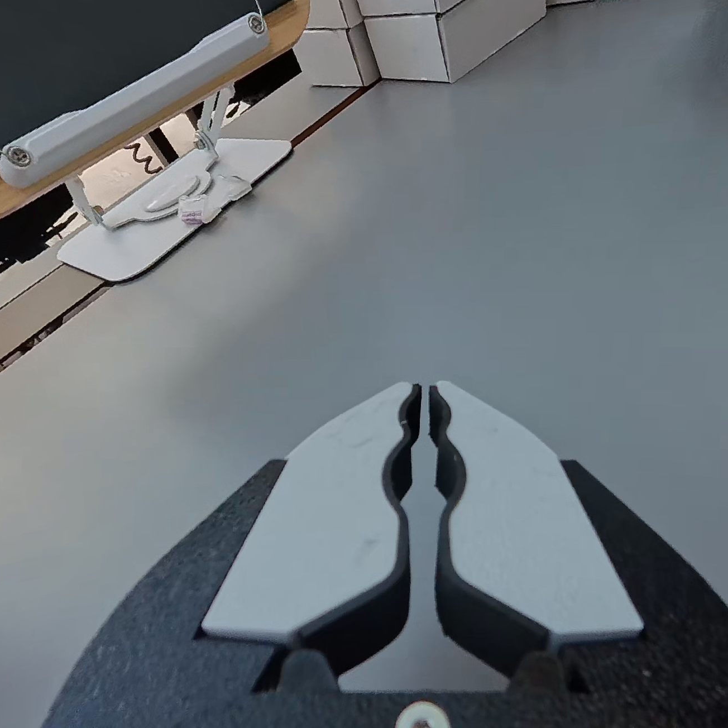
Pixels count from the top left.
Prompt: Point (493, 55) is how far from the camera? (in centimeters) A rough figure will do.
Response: 49 centimeters

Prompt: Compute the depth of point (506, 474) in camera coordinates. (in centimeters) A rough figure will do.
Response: 8 centimeters

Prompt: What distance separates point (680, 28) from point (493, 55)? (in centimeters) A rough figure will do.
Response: 17 centimeters

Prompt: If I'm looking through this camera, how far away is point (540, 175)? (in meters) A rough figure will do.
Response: 0.32 meters

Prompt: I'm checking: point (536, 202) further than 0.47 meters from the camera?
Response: no

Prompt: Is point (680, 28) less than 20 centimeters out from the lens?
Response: no

